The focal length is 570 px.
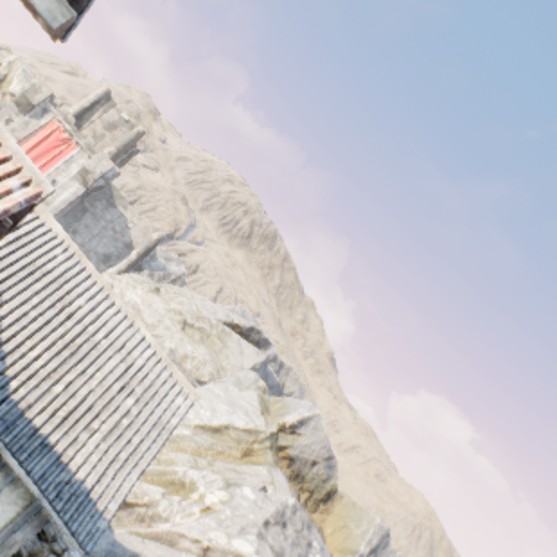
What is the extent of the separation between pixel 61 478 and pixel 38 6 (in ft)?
24.9

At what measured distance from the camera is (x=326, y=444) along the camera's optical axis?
35.1 meters

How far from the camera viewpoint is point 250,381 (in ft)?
124

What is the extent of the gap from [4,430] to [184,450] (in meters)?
23.2

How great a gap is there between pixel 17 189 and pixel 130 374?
5.36 m

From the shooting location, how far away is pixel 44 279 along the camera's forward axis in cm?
1069

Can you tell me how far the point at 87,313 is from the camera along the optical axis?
1106cm

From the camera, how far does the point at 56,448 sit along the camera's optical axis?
9423 mm

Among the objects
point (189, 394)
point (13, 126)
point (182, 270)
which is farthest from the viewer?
point (182, 270)

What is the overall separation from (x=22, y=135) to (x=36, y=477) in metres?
37.7

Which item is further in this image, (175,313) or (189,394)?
(175,313)

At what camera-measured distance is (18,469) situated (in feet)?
29.1

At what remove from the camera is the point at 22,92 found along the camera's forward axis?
39823 millimetres

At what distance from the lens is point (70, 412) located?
9.92 m

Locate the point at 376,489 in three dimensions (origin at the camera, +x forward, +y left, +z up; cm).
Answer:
(8538, -1177, -2756)

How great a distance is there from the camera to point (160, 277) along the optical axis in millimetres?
46338

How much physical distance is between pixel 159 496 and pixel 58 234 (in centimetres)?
1452

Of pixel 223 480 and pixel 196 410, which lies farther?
pixel 196 410

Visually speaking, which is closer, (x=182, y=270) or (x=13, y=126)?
(x=13, y=126)

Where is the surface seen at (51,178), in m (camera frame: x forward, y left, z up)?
(40.70, 17.32, 7.54)

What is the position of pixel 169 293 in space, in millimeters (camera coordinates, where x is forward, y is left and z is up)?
(44267, 8665, -1096)

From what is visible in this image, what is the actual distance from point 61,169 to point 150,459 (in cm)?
3538

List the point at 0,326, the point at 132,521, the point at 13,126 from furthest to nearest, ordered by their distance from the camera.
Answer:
1. the point at 13,126
2. the point at 132,521
3. the point at 0,326
